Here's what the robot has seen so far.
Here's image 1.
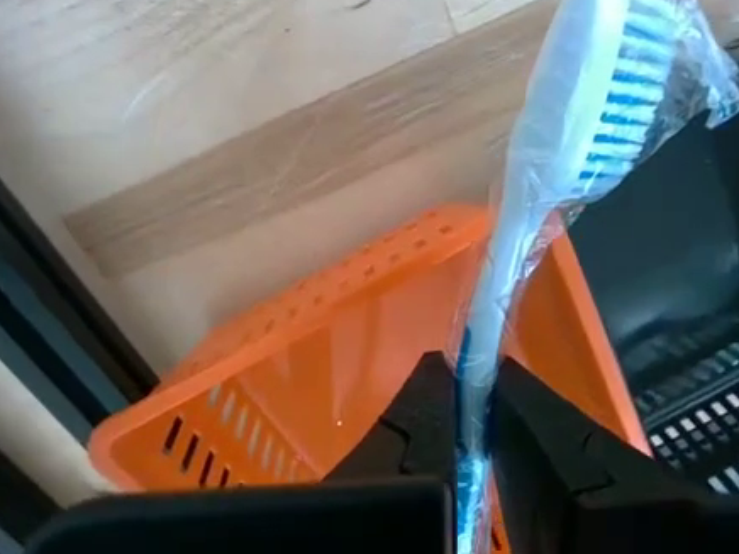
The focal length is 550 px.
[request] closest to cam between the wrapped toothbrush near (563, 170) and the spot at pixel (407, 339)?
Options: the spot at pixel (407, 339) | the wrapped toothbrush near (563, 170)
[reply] the wrapped toothbrush near (563, 170)
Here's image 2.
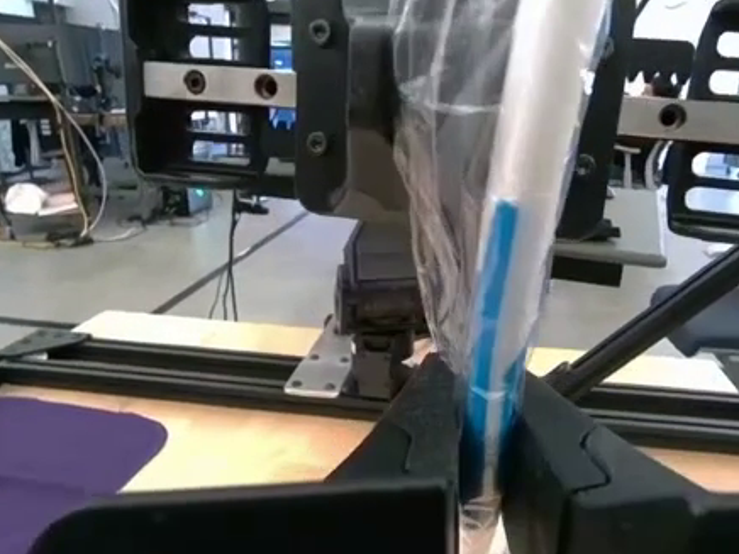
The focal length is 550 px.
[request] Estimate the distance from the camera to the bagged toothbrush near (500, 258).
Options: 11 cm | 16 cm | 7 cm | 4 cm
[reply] 7 cm
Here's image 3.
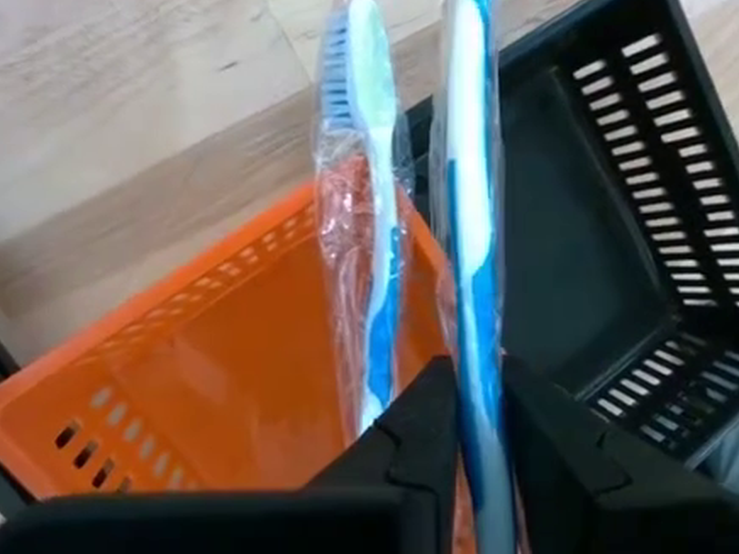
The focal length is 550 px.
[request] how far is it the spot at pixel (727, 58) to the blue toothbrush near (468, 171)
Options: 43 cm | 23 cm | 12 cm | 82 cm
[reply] 23 cm
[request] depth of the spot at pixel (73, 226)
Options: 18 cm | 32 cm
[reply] 18 cm
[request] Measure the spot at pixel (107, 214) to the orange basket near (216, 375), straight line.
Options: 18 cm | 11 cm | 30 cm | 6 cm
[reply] 6 cm
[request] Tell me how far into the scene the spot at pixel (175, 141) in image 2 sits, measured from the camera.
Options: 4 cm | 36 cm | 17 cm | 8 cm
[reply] 17 cm
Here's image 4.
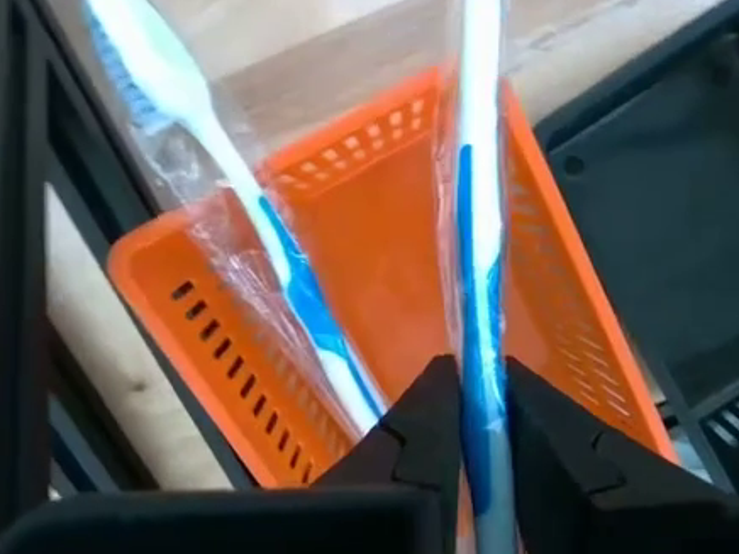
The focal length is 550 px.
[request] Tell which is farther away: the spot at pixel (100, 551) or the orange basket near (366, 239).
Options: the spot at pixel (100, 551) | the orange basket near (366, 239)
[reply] the orange basket near (366, 239)
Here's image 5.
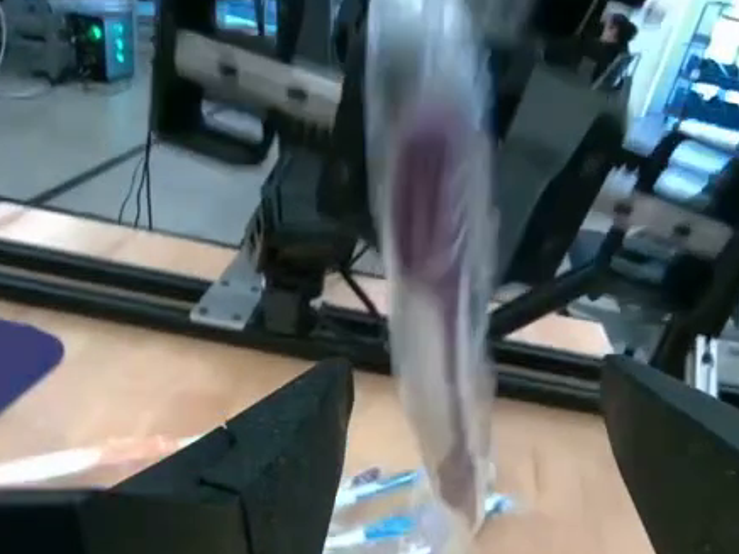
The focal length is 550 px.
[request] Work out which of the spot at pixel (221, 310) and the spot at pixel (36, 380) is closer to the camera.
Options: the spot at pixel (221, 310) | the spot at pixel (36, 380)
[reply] the spot at pixel (36, 380)
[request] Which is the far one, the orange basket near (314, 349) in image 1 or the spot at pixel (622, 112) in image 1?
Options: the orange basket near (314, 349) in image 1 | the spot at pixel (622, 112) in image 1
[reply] the orange basket near (314, 349) in image 1
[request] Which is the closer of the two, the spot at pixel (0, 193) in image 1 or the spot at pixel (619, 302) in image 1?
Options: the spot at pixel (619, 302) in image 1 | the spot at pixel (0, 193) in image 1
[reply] the spot at pixel (0, 193) in image 1
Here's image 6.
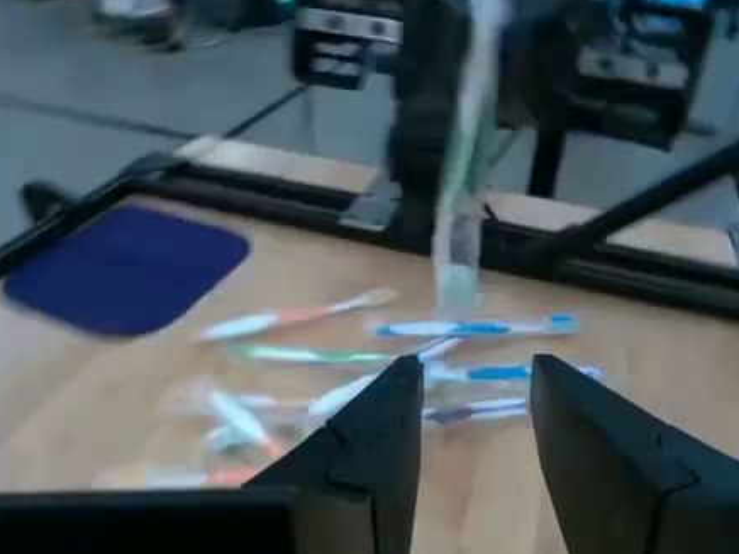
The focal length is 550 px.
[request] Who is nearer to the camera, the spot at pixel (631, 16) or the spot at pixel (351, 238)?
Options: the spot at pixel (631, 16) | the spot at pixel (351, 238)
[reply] the spot at pixel (631, 16)
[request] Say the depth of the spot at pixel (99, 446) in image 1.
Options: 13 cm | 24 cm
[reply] 13 cm
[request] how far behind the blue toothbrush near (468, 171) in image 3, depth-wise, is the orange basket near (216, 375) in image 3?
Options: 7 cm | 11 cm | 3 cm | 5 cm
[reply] 11 cm
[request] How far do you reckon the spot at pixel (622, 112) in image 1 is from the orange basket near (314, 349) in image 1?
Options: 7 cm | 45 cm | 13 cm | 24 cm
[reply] 13 cm
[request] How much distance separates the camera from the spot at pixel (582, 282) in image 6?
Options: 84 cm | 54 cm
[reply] 54 cm
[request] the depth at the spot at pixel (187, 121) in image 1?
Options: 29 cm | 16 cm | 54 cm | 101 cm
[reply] 16 cm
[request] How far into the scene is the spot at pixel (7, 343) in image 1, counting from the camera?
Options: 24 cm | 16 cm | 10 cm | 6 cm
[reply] 16 cm
